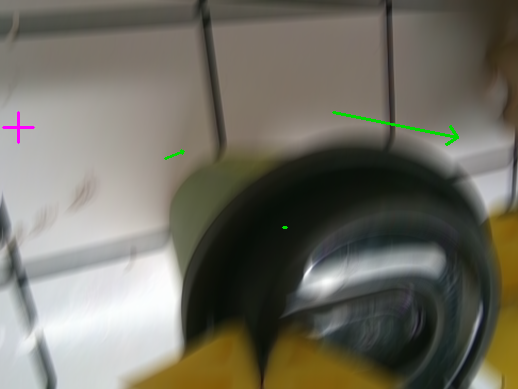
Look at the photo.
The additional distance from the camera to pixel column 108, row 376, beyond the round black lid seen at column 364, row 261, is 11.3 centimeters.
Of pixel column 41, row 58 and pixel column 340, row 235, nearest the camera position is pixel column 340, row 235.
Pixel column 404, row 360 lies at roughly 10.8 centimeters from the camera.
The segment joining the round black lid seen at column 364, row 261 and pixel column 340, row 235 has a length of 1.1 centimeters.
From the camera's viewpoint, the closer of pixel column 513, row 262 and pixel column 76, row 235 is pixel column 513, row 262.
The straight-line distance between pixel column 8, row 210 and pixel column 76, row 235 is 2.9 centimeters.
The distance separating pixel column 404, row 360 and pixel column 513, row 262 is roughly 5.6 centimeters.
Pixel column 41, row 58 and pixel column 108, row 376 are 15.1 centimeters apart.
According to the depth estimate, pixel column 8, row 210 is 17.5 centimeters from the camera.
